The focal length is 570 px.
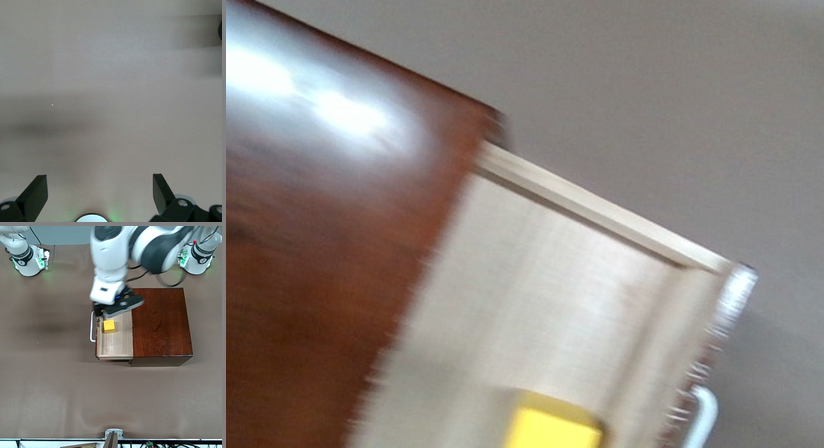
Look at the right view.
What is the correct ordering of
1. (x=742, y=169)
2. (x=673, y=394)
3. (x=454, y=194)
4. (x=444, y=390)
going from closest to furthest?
1. (x=454, y=194)
2. (x=673, y=394)
3. (x=444, y=390)
4. (x=742, y=169)

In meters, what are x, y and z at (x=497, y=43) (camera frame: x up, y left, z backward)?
(0.160, 0.024, -0.525)

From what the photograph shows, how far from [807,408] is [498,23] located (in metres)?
0.445

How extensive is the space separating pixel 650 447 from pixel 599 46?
1.147 ft

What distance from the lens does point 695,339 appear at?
0.334 metres

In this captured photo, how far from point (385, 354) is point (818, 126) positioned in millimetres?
428

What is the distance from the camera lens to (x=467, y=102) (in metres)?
0.308

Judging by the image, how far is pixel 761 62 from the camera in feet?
1.696

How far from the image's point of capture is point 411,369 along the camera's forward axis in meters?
0.386

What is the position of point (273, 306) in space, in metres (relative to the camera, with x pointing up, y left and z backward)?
(-0.044, 0.133, -0.303)

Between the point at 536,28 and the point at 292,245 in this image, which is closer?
the point at 292,245

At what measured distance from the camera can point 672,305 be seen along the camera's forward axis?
14.79 inches

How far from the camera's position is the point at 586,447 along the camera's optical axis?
337 millimetres

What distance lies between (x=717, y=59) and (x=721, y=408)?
12.40 inches

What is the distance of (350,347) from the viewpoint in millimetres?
301

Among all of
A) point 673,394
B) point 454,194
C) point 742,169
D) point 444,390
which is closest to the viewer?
point 454,194

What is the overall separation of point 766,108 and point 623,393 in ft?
0.977

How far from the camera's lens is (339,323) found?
302mm

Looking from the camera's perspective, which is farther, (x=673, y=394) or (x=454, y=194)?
(x=673, y=394)

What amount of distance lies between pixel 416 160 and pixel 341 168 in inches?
1.57

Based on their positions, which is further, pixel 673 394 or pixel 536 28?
pixel 536 28

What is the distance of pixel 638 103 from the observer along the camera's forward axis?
1.700 feet

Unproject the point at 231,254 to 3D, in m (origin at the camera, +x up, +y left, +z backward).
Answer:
(-0.017, 0.156, -0.306)
